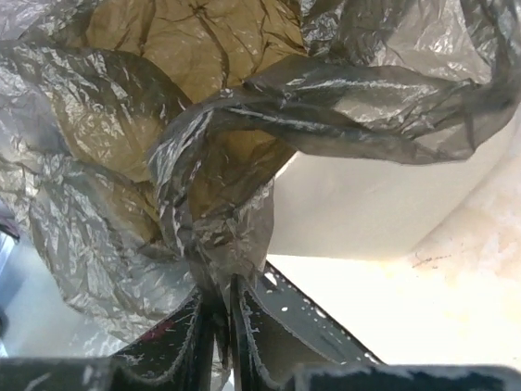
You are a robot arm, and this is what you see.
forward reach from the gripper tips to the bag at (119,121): 4 inches
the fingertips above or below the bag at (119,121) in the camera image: below
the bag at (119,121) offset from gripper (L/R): 2 inches left
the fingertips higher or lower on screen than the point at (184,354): higher
